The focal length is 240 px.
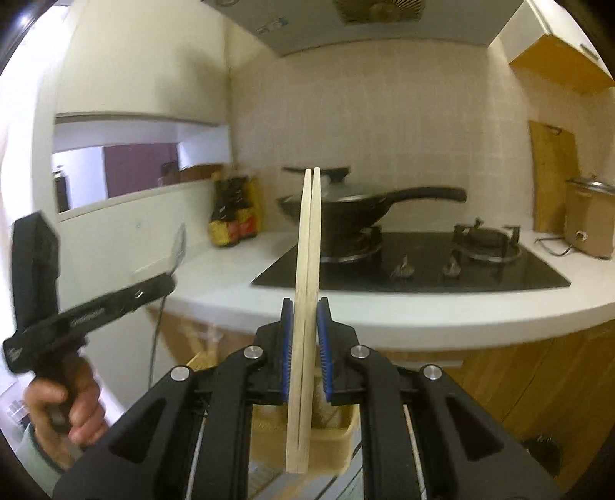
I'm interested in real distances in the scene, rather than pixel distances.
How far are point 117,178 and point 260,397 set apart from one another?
6.459ft

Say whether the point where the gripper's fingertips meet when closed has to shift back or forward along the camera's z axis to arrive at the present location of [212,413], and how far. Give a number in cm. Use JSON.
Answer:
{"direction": "back", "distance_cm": 7.7}

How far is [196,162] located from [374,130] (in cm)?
82.4

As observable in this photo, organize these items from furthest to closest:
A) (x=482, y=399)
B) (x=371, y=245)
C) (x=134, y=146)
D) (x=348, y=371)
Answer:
(x=134, y=146) > (x=371, y=245) > (x=482, y=399) > (x=348, y=371)

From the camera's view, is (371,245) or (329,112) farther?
(329,112)

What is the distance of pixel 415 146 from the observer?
0.733 meters

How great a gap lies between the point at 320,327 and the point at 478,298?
37.8cm

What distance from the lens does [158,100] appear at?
543 millimetres

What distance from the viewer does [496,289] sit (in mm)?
331

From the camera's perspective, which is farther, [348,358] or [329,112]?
[329,112]

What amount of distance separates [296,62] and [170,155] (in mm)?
816

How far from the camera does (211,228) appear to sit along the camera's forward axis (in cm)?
79.4

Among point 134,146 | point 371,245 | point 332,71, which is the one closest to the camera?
point 371,245

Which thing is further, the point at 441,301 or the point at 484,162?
the point at 484,162

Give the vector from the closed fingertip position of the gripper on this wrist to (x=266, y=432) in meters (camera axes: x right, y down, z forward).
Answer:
(-0.036, 0.123, 0.031)

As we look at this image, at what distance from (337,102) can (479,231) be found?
0.670 m

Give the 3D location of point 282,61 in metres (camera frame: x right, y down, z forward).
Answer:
(-0.102, -0.801, 0.760)

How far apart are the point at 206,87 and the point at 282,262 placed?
0.794 m

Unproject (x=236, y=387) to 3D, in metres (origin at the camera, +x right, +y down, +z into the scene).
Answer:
(-0.022, 0.043, 0.063)

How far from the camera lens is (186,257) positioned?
0.723 m

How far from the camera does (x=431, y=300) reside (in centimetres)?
35.7

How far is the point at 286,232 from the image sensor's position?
96.3 centimetres

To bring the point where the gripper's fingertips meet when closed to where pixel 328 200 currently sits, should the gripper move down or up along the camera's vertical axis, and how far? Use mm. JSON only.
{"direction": "up", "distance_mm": 139}

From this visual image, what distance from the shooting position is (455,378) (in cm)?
32.7

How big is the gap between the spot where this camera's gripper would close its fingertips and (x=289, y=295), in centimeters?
31.9

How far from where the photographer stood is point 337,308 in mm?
382

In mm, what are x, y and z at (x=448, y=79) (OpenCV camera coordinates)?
(531, -638, 587)
